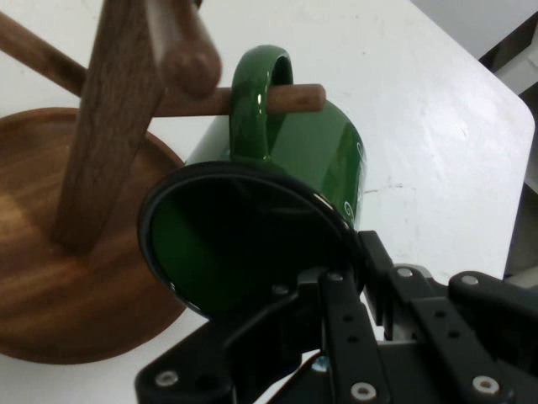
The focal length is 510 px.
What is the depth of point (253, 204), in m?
0.239
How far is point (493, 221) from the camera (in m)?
0.460
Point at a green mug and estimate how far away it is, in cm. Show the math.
Pixel: (261, 206)
Endpoints: (195, 309), (334, 105)
Size in pixels = sqrt((334 - 195)**2 + (309 - 105)**2) = 247 px
Actual size ~ 10.6 cm
Distance = focal length * actual size / size in pixels = 510 * 10.6 / 247 = 21.9 cm
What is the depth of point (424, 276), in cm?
15.1
